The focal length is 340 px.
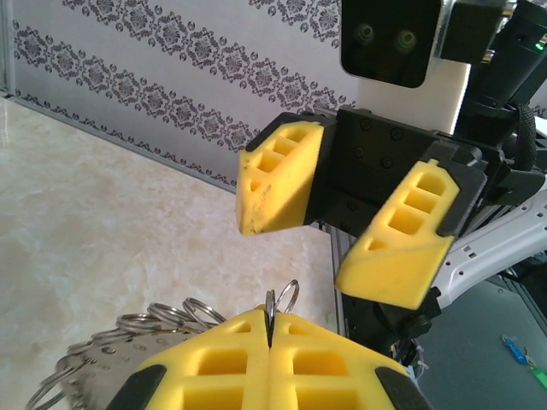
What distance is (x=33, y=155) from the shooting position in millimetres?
528

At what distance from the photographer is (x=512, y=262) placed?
407mm

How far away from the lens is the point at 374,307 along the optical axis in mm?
480

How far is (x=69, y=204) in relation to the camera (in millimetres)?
485

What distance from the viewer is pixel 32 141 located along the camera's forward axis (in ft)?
1.79

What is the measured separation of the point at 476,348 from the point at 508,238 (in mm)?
326

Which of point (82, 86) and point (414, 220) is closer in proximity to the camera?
point (414, 220)

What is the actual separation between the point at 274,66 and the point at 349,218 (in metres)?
0.49

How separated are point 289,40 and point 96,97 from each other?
401 millimetres

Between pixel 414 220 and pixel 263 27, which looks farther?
pixel 263 27

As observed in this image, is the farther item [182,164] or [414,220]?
[182,164]

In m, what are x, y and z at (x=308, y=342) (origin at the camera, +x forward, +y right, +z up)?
(0.074, 0.009, -0.030)

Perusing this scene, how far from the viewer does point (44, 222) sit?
1.466 ft

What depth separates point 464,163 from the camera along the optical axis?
0.14 m

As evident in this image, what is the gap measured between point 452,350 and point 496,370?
0.302 feet

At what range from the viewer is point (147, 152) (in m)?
0.71

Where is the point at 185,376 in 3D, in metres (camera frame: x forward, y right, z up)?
(0.062, -0.015, -0.031)
